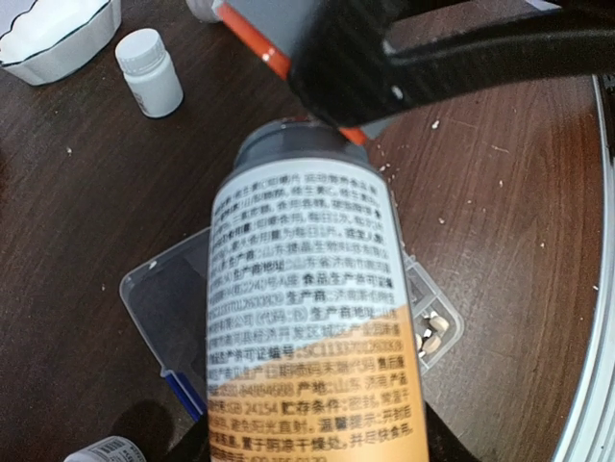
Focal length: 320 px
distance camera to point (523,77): 4 centimetres
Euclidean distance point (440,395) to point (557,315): 11 centimetres
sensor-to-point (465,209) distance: 20 centimetres
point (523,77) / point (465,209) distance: 17 centimetres
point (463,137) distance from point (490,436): 21 centimetres
